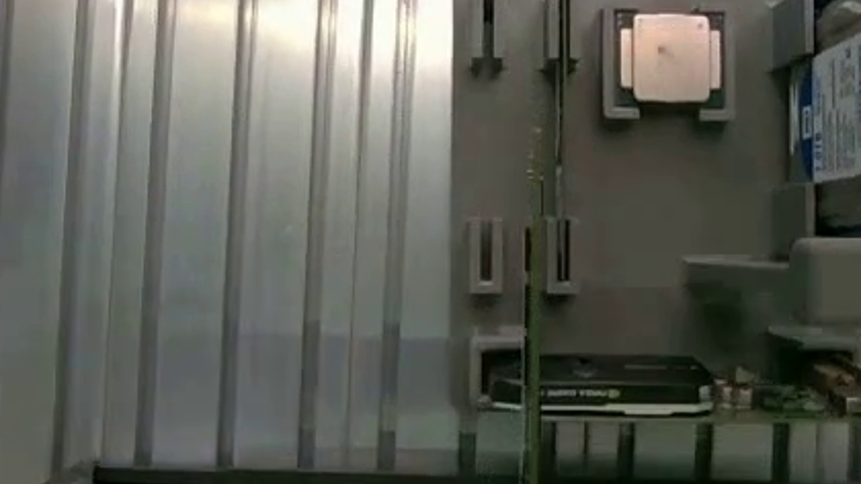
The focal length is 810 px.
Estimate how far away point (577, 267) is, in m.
0.394
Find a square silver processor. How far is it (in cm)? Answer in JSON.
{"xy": [669, 52], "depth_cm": 38.9}
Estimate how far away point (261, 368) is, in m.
0.397
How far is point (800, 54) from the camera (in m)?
0.374
